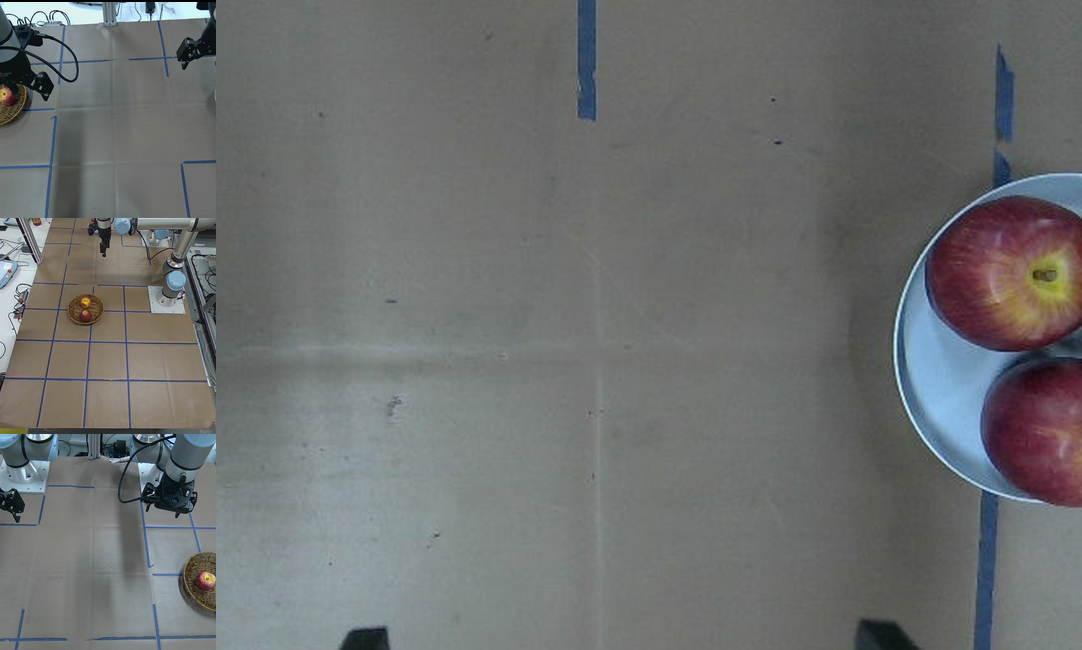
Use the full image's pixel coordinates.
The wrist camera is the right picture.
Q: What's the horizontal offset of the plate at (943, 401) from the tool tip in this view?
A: Right 7.9 inches.
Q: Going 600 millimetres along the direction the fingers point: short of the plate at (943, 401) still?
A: No.
